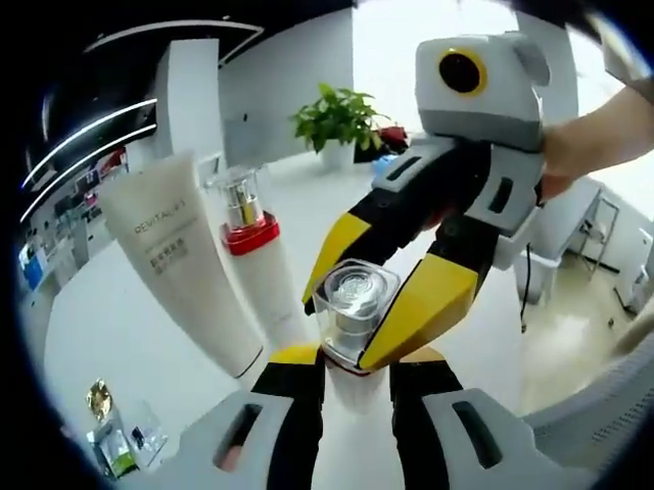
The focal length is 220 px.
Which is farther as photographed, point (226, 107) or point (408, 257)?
point (226, 107)

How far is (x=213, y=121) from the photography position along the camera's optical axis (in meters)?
1.905

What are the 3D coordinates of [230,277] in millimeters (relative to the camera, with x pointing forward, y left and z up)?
(122, 75, -17)

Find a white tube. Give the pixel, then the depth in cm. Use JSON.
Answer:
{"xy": [185, 263], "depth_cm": 8.8}

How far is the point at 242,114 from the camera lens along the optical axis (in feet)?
7.710

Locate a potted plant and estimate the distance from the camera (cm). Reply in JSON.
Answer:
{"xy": [342, 116], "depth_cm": 70.8}

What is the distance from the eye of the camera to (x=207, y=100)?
1.689 metres

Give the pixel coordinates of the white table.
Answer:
(93, 336)

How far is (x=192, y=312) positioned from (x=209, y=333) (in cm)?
1.9

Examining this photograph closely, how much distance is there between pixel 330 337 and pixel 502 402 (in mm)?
177

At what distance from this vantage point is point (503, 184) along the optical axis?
7.7 centimetres

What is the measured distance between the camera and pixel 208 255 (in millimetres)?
102

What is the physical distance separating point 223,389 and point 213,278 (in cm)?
12.6

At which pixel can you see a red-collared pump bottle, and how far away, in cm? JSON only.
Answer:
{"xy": [250, 237], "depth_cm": 12.0}

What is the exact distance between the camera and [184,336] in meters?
0.189

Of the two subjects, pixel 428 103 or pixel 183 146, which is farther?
pixel 183 146

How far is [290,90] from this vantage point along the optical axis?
6.507 feet

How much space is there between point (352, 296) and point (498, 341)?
0.200 meters

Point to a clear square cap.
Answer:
(352,304)

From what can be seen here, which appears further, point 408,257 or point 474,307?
point 408,257

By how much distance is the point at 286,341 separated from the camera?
0.171m

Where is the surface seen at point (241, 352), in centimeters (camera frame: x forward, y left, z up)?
(12.7, 7.6, -7.2)
